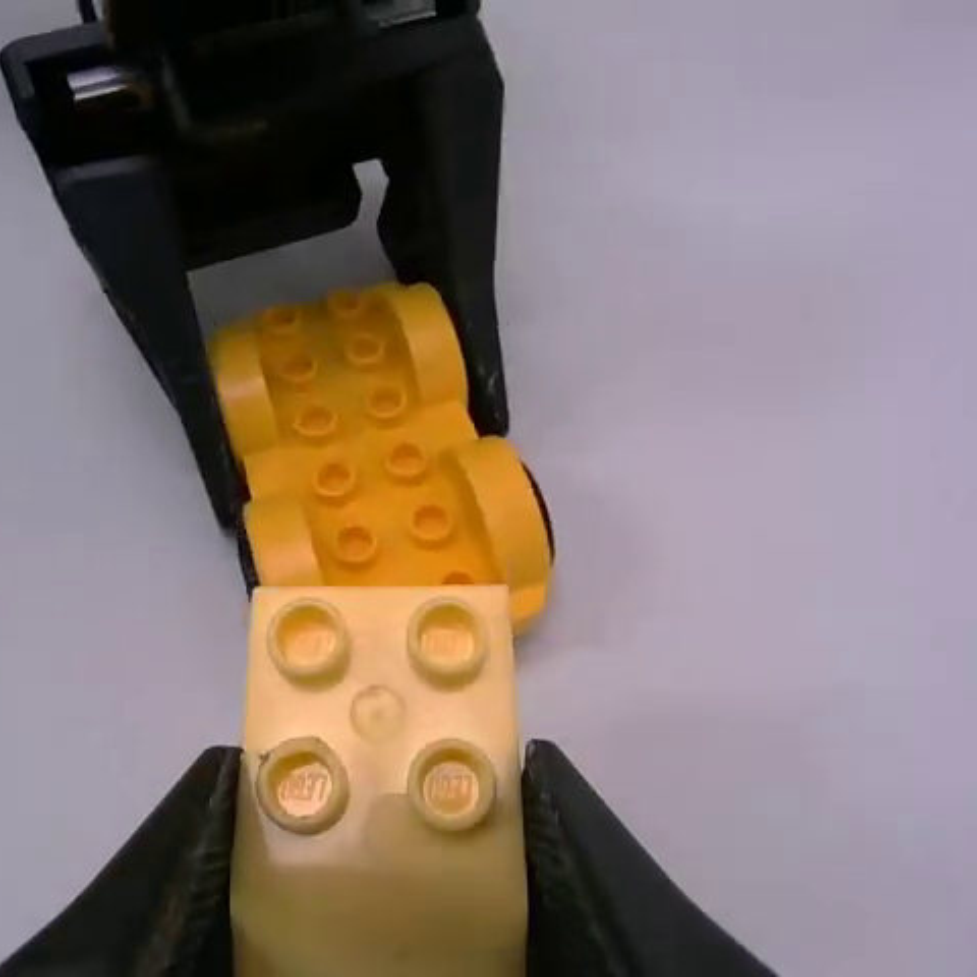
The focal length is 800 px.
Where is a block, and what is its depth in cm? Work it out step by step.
Position in the image: (379, 864)
Endpoints: (243, 781), (518, 781)
Apparent span = 518 - 243 = 275 px
True span ~ 3.0 cm
Distance = focal length * true span / apparent span = 800 * 3.0 / 275 = 8.7 cm
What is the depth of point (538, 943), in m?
0.082
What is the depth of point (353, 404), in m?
0.176
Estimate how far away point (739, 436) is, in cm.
19.8
